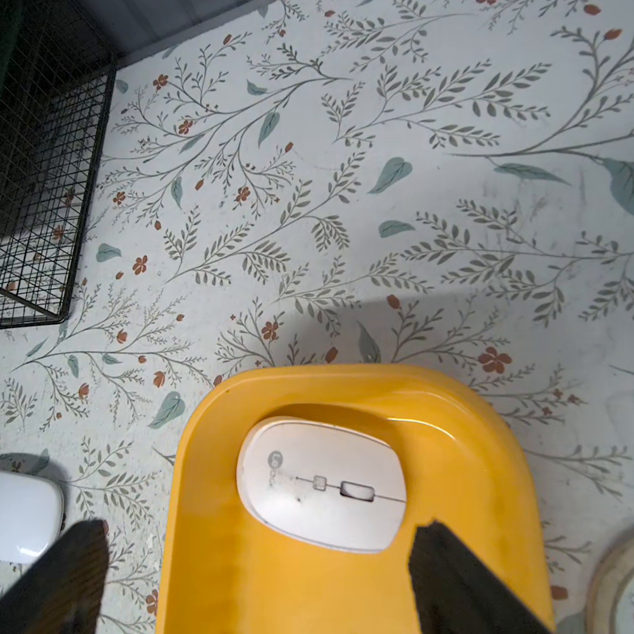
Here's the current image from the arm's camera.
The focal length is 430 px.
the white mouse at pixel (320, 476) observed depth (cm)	22.5
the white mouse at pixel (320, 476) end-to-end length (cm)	9.2
